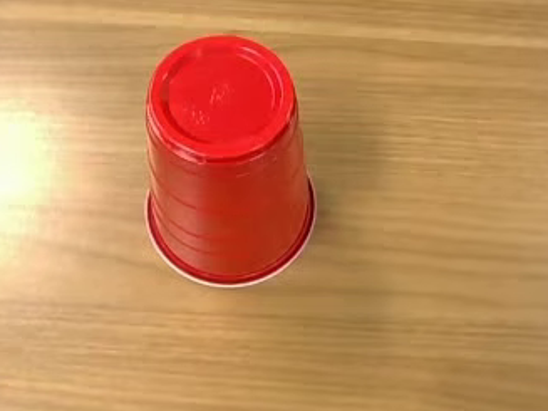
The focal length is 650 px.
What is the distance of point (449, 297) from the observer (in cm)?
35.8

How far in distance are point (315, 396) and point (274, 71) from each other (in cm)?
16.7

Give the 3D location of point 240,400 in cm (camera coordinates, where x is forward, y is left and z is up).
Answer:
(33.3, 1.7, -9.8)

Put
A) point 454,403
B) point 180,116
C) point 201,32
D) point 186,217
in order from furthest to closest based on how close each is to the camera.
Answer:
1. point 201,32
2. point 454,403
3. point 186,217
4. point 180,116

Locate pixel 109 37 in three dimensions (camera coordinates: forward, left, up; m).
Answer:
(0.423, 0.107, 0.110)

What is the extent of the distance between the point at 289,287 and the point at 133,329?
0.280 feet

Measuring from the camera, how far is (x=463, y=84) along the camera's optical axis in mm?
417

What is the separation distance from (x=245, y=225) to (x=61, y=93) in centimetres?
17.2

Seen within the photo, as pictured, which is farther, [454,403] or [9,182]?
[9,182]

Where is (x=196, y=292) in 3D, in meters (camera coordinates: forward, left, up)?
(0.356, 0.041, -0.047)

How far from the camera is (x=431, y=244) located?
371 mm

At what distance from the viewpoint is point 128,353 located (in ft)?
1.12

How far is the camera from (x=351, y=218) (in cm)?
37.6

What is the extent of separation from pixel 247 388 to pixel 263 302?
46mm

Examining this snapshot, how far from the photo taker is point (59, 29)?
1.393 ft

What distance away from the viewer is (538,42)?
0.43m

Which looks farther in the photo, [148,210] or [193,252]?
[148,210]

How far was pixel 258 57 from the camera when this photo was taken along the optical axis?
0.28 metres

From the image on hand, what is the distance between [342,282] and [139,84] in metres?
0.18

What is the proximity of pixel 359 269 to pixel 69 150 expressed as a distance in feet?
0.60

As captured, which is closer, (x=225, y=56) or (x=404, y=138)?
(x=225, y=56)

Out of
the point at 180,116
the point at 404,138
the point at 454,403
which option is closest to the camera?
the point at 180,116

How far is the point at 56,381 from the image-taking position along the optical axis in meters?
0.33
